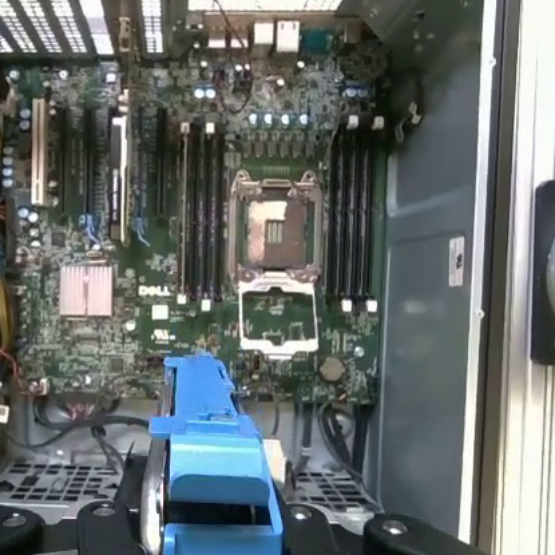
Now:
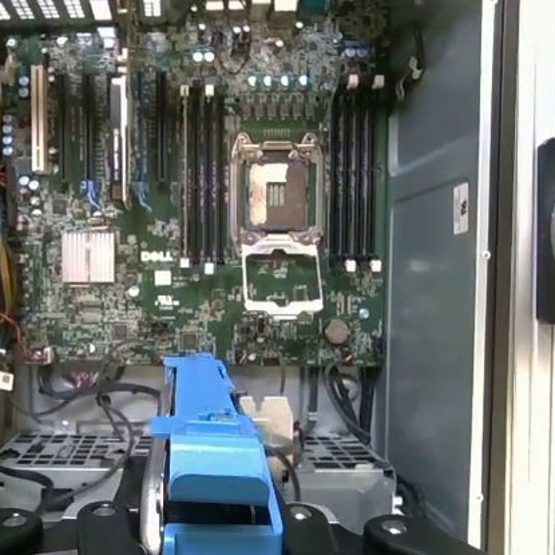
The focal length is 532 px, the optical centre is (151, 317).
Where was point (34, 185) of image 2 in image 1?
[33, 217]
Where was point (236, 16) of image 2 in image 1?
[237, 54]
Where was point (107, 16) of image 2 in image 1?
[109, 51]
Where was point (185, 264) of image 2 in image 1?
[182, 300]
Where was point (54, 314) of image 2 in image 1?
[50, 346]
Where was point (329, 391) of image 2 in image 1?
[323, 429]
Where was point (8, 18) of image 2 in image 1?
[10, 51]
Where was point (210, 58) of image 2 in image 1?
[211, 94]
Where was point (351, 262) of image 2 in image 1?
[347, 302]
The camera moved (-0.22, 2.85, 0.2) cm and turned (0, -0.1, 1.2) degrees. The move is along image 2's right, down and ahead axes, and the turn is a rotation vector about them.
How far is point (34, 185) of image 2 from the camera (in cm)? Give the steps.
In image 1: (33, 217)
Lens distortion: small
Without the rotation = (33, 217) rotated by (0, 0.1, -1.2) degrees = (32, 220)
Disparity in y = 220 − 185 = 35 px
Pixels from centre = 220 − 317 = -97 px
Depth = (focal length × move down − pixels from centre × move ahead) / disparity = (532 × 2.85 − (-97) × 0.2) / 35 = (1516.2 − (-19.4)) / 35 = 1535.6 / 35 = 43.9 cm
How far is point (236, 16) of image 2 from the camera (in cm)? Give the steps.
In image 1: (237, 54)
Lens distortion: small
Without the rotation = (237, 54) rotated by (0, 0.1, -1.2) degrees = (232, 52)
Disparity in y = 52 − 16 = 36 px
Pixels from centre = 52 − 317 = -265 px
Depth = (focal length × move down − pixels from centre × move ahead) / disparity = (532 × 2.85 − (-265) × 0.2) / 36 = (1516.2 − (-53)) / 36 = 1569.2 / 36 = 43.6 cm
